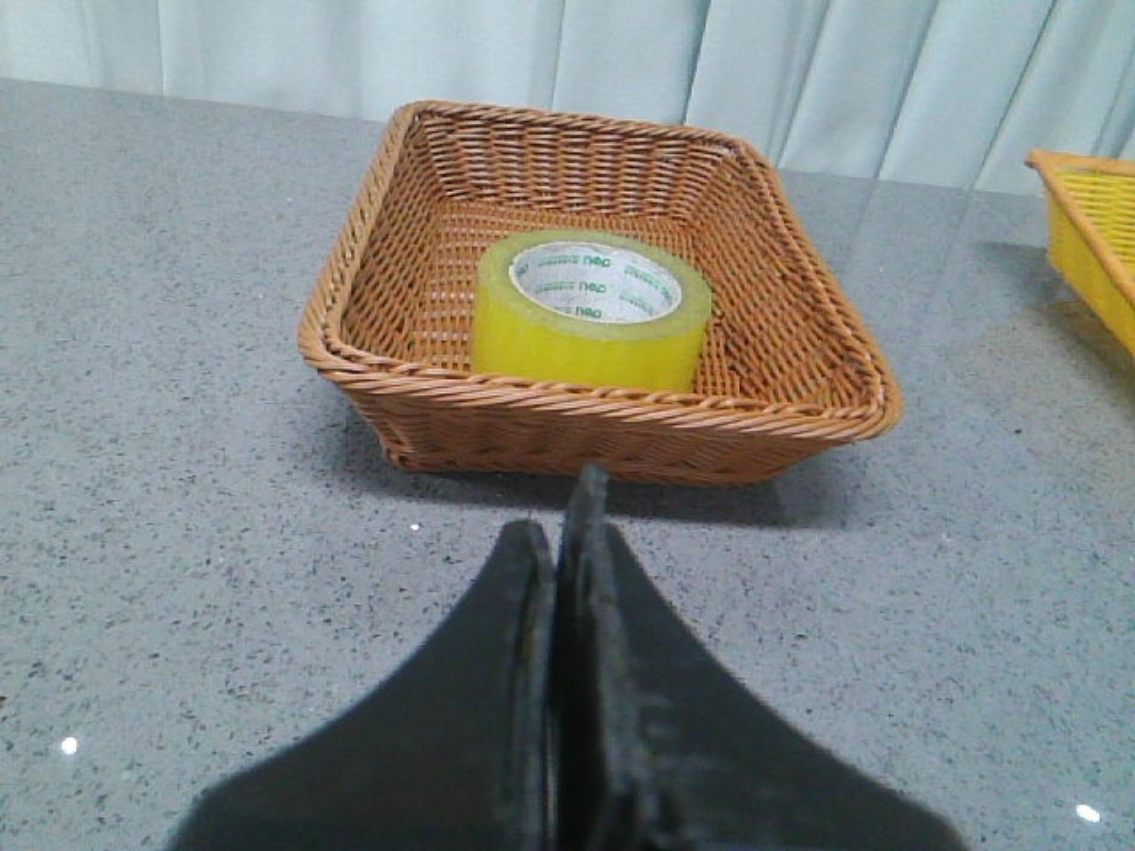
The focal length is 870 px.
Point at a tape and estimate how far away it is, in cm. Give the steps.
Location: (635, 327)
Edges: (475, 297), (708, 318)
Size in pixels = √((708 - 475)² + (318 - 297)²) = 234 px
Real size ≈ 10.4 cm
Distance = focal length · real size / size in pixels = 870 · 10.4 / 234 = 38.7 cm
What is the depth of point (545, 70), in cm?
72.6
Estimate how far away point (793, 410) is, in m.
0.33
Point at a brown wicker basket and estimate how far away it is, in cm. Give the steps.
Location: (793, 382)
Edges: (320, 280), (852, 307)
Size in pixels = √((852 - 320)² + (307 - 280)²) = 533 px
Real size ≈ 24.2 cm
Distance = focal length · real size / size in pixels = 870 · 24.2 / 533 = 39.5 cm
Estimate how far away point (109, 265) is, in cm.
48.5
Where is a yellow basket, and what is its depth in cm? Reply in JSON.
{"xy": [1089, 187], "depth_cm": 62.2}
